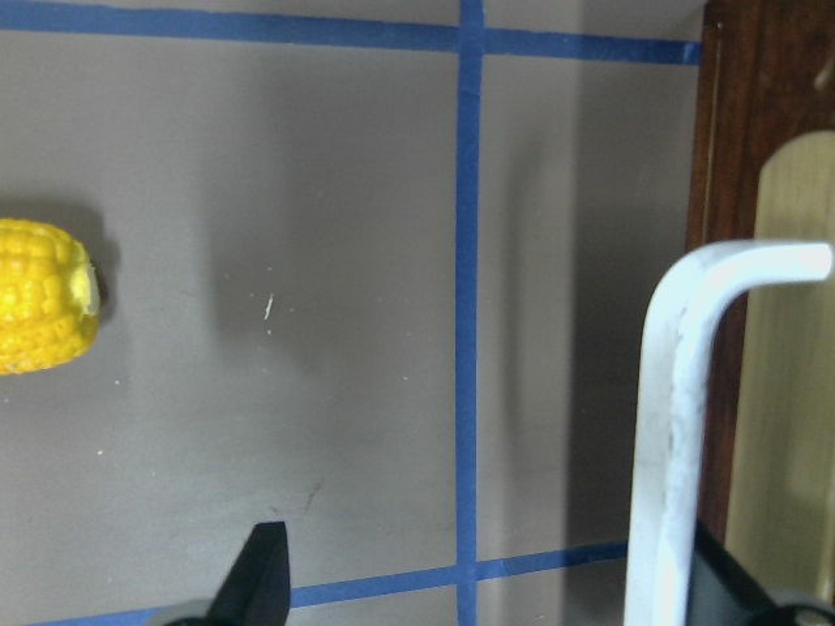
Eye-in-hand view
- What's the fingertip-to-target distance if the target is the metal handle at (679, 432), in cm? Number only.
= 6
